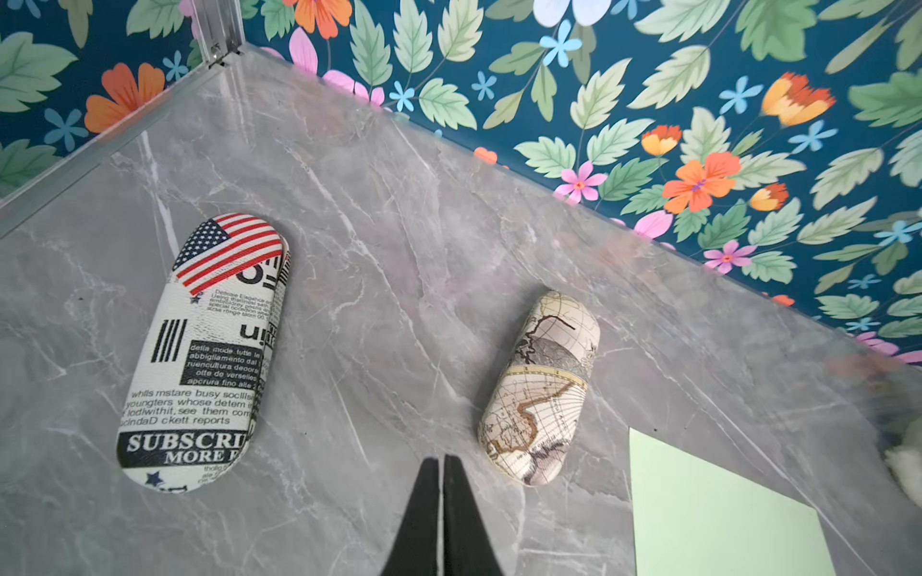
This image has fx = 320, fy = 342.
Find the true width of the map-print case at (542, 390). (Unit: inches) 2.5 in
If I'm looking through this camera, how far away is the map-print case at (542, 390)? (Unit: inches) 9.3 in
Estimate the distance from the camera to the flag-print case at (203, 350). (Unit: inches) 7.3 in
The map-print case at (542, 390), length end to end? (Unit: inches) 6.0 in
